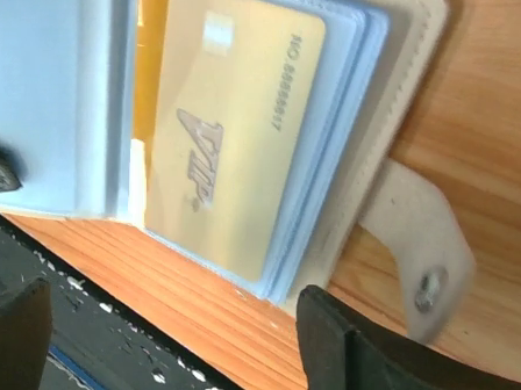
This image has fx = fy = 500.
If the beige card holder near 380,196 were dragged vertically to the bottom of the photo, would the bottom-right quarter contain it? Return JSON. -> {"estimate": "yes"}
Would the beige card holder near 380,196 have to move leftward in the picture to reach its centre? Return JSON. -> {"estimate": "yes"}
